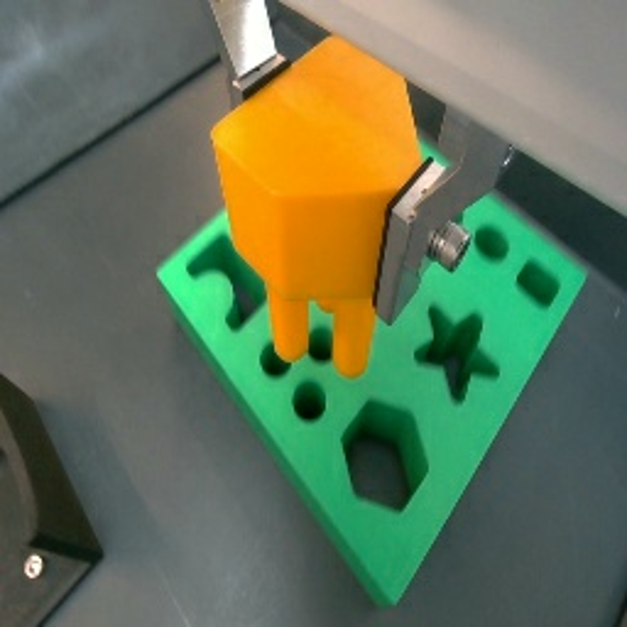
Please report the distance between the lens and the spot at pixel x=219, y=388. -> Around 301 millimetres
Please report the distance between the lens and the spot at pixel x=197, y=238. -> Around 297 millimetres
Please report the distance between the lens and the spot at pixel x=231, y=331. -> Around 264 millimetres
